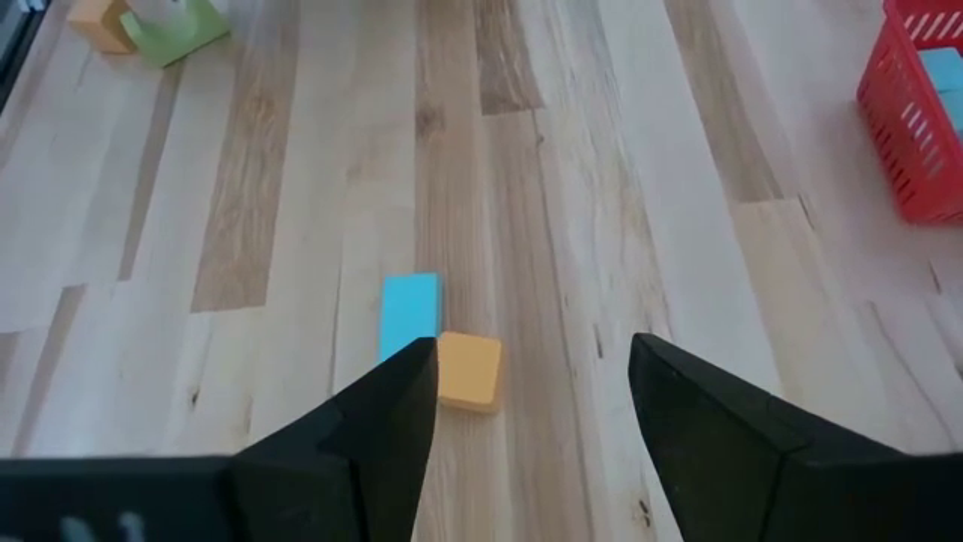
the orange cube left/right of gripper ... left
the light-blue block lateral offset from jaws ... left: 5.1 centimetres
the light-blue block ahead of fingertips along the gripper's axis ... 12.6 centimetres
Wrist-cam up/down from the gripper's centerline toward the orange cube ... down
the orange cube approach depth from fingertips ... 8.9 centimetres
